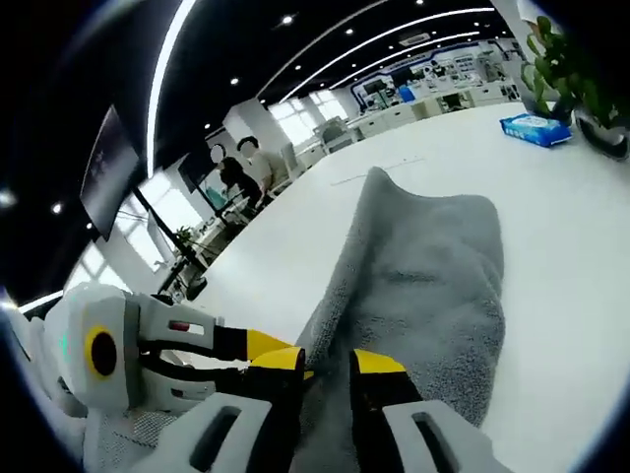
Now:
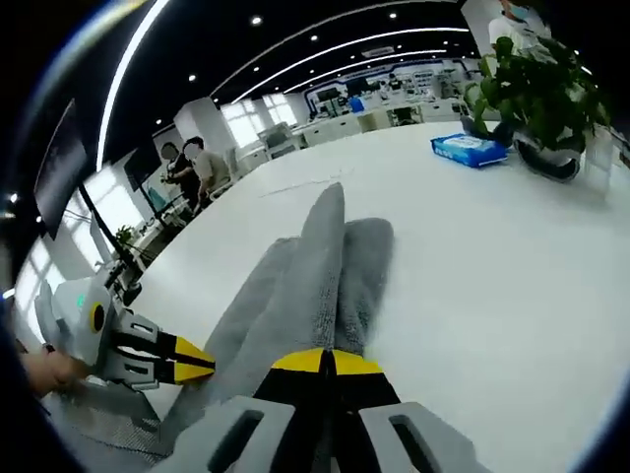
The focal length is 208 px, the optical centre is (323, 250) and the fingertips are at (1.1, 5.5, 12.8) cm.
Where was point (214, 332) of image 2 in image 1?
[307, 325]
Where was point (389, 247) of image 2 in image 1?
[495, 224]
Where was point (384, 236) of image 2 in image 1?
[488, 212]
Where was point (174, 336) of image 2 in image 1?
[243, 330]
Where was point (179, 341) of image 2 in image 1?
[251, 336]
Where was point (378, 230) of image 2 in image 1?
[480, 206]
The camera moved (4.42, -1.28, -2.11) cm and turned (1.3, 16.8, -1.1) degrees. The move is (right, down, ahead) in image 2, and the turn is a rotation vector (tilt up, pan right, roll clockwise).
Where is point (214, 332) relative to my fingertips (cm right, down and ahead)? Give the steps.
In image 1: (307, 325)
Lens distortion: too large to triangulate
Depth by eye ~ 20.3 cm
Right of the camera ~ -12.6 cm
Down from the camera ~ 9.5 cm
From the fingertips = (right, down, depth) - fingertips = (-12.6, 9.5, 20.3) - (1.1, 5.5, 12.8) = (-13.7, 4.0, 7.5) cm
Between the fingers? no
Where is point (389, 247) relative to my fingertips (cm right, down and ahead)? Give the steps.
In image 1: (495, 224)
Lens distortion: too large to triangulate
Depth by eye ~ 22.4 cm
Right of the camera ~ 7.4 cm
Down from the camera ~ -0.2 cm
From the fingertips = (right, down, depth) - fingertips = (7.4, -0.2, 22.4) - (1.1, 5.5, 12.8) = (6.3, -5.7, 9.6) cm
Between the fingers? no
